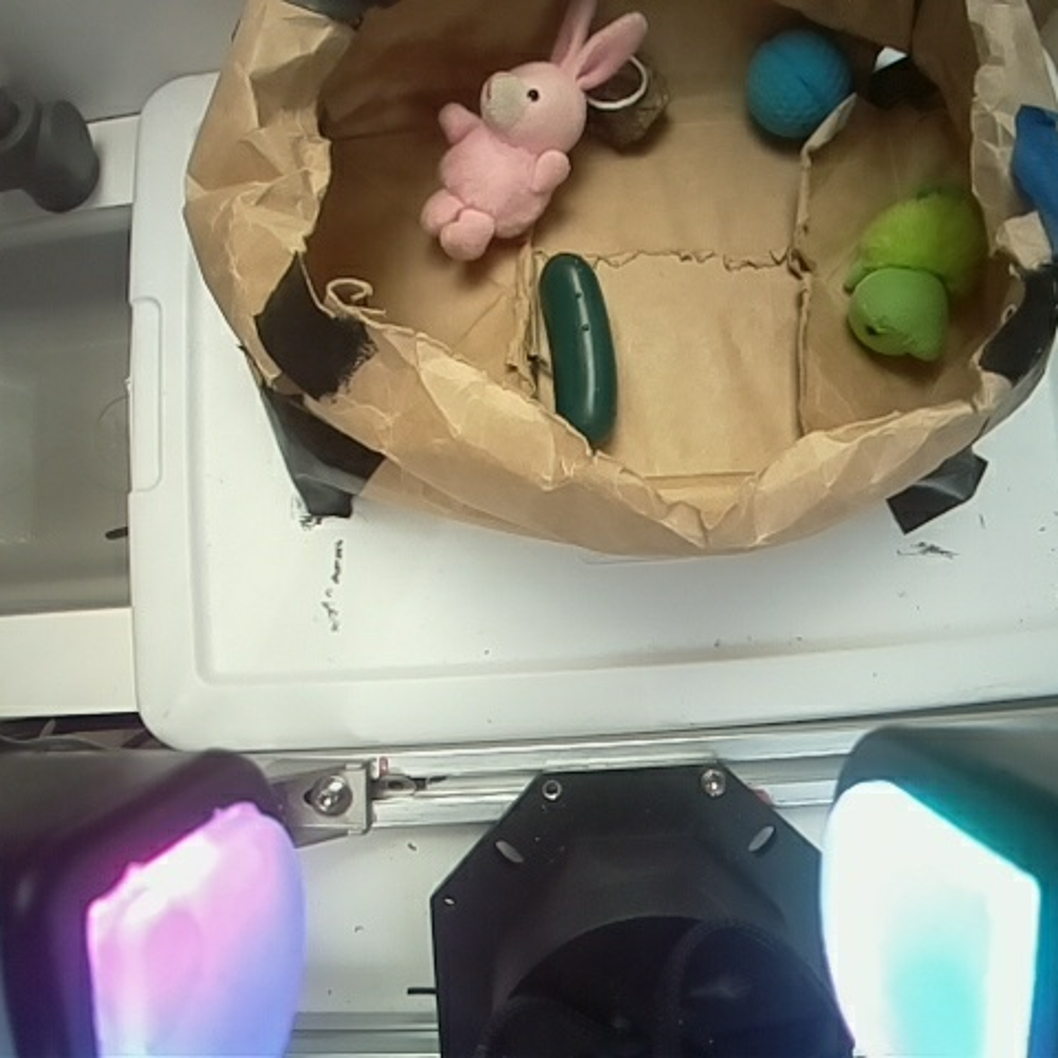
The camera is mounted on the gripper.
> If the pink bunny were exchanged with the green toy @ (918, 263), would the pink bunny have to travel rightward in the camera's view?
yes
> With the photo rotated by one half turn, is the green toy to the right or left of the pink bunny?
left
